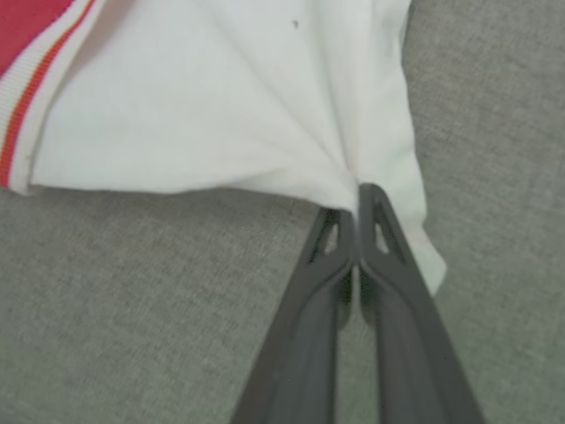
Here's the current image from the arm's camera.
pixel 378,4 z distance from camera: 0.152 meters
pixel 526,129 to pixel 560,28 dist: 0.049 meters
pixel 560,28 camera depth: 0.151 meters
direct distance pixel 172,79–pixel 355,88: 0.066 meters
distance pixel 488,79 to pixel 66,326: 0.164 meters
